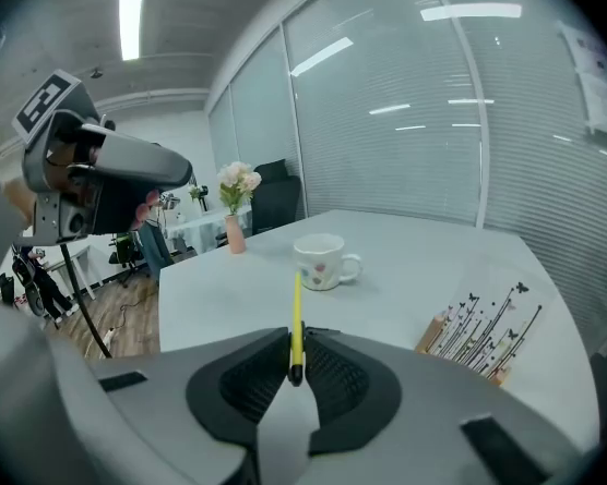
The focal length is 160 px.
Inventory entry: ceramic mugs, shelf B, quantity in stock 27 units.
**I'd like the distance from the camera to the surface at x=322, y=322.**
0.248 m.

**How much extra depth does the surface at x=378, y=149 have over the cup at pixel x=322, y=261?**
0.483 m.

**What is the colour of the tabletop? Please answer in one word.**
White

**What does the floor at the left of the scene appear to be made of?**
Wood or wood-effect planks

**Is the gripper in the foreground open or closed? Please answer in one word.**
Closed

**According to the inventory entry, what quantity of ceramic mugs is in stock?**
27 units

